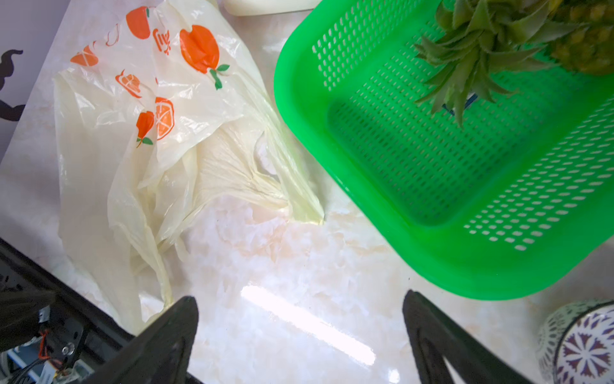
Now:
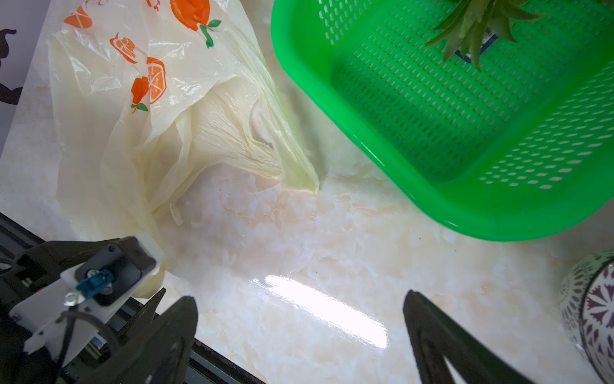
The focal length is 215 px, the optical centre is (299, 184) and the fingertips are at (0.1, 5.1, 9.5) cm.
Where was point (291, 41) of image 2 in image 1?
[292, 95]
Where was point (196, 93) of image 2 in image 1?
[203, 131]
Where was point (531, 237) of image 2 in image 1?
[506, 297]
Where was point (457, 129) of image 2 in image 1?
[444, 176]
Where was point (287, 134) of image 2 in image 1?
[293, 169]
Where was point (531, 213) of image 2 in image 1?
[506, 274]
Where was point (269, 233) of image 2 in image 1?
[264, 266]
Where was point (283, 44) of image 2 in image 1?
[284, 98]
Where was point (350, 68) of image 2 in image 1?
[345, 112]
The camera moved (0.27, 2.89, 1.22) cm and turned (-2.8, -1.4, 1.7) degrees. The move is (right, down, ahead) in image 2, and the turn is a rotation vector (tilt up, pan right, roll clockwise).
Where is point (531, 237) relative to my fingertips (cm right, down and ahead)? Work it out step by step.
Same point in image 1: (506, 297)
Lens distortion: small, but non-square pixels can throw off triangulation
Depth ≈ 13.1 cm
Right of the camera ≈ 14.1 cm
Down from the camera ≈ 3.0 cm
Offset = (right, down, depth) − fingertips = (14.1, 3.0, 13.1) − (0.1, 5.1, 9.5) = (14.0, -2.1, 3.6) cm
Would the fingertips close on that exact spot? no
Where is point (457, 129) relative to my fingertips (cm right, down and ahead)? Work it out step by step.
Same point in image 1: (444, 176)
Lens distortion: small, but non-square pixels can throw off triangulation
Depth ≈ 22.8 cm
Right of the camera ≈ 16.8 cm
Down from the camera ≈ -5.5 cm
Offset = (right, down, depth) − fingertips = (16.8, -5.5, 22.8) − (0.1, 5.1, 9.5) = (16.7, -10.6, 13.3) cm
Would the fingertips close on that exact spot? no
